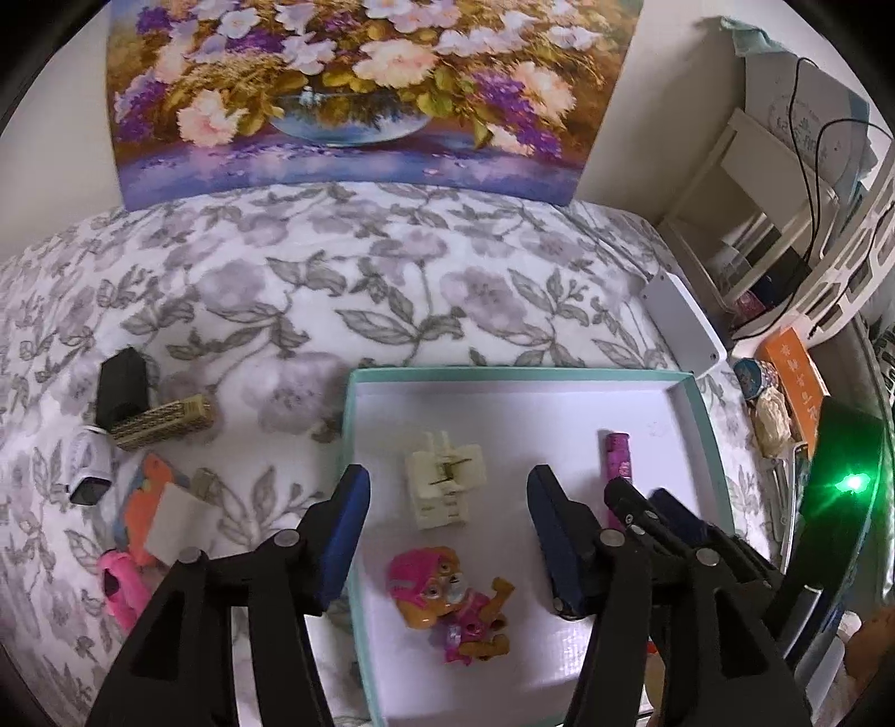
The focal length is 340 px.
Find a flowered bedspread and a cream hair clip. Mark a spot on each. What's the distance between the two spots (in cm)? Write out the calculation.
Flowered bedspread: at (335, 268), depth ≈ 25.3 cm
Cream hair clip: at (444, 484), depth ≈ 15.4 cm
Difference in the image plane ≈ 16.3 cm
Depth difference = 25.3 − 15.4 = 9.9 cm
Distance = √(difference in the image plane² + depth difference²) = √(16.3² + 9.9²) = 19.1 cm
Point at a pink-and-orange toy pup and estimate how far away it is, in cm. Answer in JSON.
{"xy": [453, 603], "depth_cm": 13.8}
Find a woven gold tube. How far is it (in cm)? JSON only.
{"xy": [163, 428], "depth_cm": 15.5}
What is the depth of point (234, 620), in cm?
13.2
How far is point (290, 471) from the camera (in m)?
0.18
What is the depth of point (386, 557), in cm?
17.0
